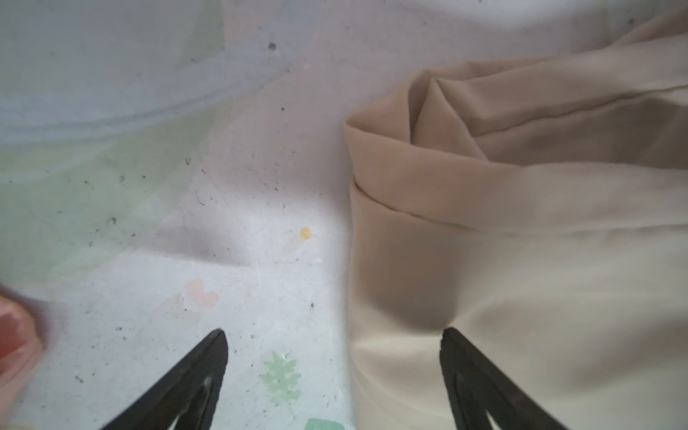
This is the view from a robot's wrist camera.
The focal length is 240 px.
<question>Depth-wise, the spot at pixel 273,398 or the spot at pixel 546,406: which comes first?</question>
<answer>The nearer to the camera, of the spot at pixel 273,398 and the spot at pixel 546,406, is the spot at pixel 546,406.</answer>
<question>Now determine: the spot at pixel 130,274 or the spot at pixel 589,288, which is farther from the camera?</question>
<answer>Looking at the spot at pixel 130,274 and the spot at pixel 589,288, the one further back is the spot at pixel 130,274.</answer>
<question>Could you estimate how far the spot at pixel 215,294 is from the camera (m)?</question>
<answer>From the viewpoint of this photo, the spot at pixel 215,294 is 0.122 meters away.</answer>
